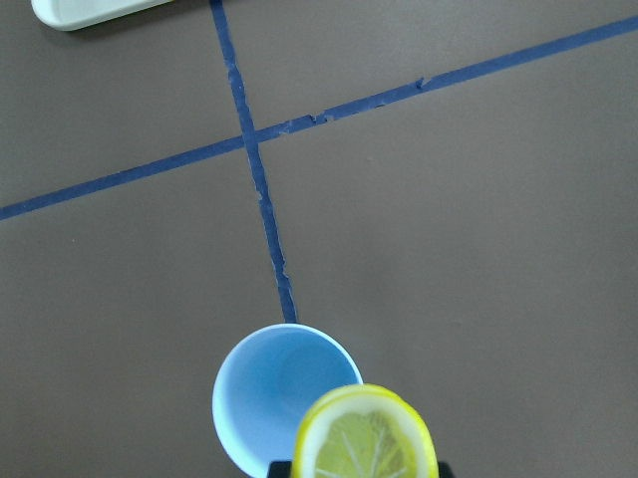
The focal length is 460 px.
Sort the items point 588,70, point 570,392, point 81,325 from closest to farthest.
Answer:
1. point 570,392
2. point 588,70
3. point 81,325

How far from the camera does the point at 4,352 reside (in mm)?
343

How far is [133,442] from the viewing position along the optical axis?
319mm

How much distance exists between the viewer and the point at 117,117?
362 millimetres

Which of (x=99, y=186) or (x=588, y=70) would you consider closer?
(x=588, y=70)

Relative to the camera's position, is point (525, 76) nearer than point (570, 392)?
No

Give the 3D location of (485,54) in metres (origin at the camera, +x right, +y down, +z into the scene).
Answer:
(0.118, -0.130, 0.327)

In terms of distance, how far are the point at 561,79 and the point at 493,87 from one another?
4.5cm

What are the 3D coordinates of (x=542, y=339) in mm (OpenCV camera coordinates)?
(141, 65, 292)

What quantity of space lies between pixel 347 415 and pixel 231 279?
0.20 m

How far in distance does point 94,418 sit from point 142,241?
0.13m

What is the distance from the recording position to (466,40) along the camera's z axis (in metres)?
0.33

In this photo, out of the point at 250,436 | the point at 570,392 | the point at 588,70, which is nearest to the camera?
the point at 250,436

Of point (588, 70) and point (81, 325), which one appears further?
point (81, 325)

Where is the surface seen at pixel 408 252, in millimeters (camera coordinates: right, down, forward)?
(60, 10, 313)

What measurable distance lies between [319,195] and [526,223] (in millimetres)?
140

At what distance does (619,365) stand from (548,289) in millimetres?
61

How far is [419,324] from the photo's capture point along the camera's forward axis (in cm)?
30.5

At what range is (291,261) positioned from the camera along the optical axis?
32.4 centimetres

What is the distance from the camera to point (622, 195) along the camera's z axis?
0.979 ft

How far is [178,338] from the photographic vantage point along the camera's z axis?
327 mm

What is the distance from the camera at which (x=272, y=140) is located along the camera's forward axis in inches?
13.38

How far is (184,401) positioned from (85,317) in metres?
0.10
